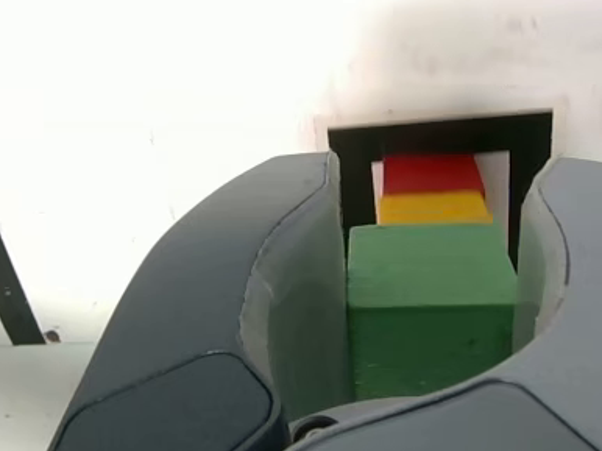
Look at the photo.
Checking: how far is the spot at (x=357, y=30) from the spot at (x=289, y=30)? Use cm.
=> About 2.8 cm
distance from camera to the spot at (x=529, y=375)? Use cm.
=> About 6.2 cm
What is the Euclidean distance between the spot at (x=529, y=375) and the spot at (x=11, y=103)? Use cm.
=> About 27.5 cm
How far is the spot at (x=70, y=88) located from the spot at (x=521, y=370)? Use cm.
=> About 25.5 cm
